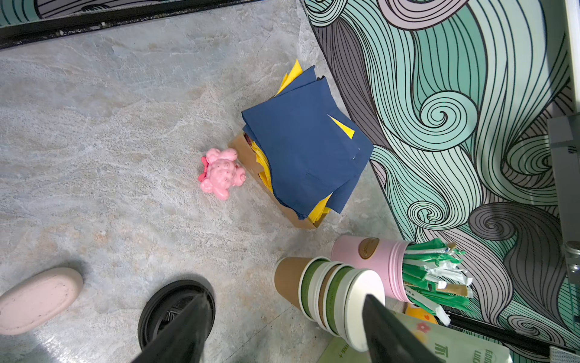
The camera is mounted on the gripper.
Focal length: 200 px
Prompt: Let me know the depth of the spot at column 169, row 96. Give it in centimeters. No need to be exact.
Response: Looks like 30 centimeters.

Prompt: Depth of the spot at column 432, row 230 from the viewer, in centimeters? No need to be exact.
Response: It's 67 centimeters away.

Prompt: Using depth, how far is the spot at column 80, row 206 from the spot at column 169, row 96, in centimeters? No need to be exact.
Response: Roughly 17 centimeters in a straight line.

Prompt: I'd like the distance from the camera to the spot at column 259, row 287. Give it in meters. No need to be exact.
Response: 0.36 meters, roughly.

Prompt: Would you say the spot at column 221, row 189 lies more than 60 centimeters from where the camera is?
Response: no

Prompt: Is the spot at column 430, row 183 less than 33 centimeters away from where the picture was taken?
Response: no

